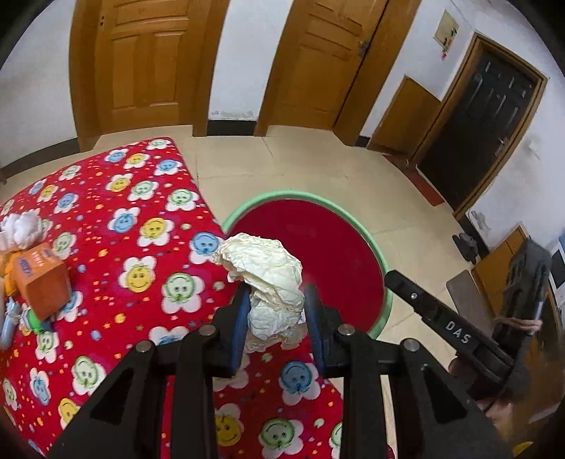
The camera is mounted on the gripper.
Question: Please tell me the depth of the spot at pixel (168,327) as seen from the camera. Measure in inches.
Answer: Approximately 5.7 inches.

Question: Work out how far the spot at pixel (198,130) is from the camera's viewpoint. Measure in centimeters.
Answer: I'd say 129.0 centimeters.

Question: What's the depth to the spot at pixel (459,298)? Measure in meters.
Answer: 1.015 meters or so.

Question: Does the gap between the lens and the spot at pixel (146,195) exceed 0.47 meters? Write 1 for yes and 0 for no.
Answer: 0

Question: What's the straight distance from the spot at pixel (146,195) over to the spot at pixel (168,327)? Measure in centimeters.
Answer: My estimate is 15.9 centimeters.

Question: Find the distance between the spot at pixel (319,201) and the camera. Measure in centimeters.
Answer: 33.1 centimeters or so.

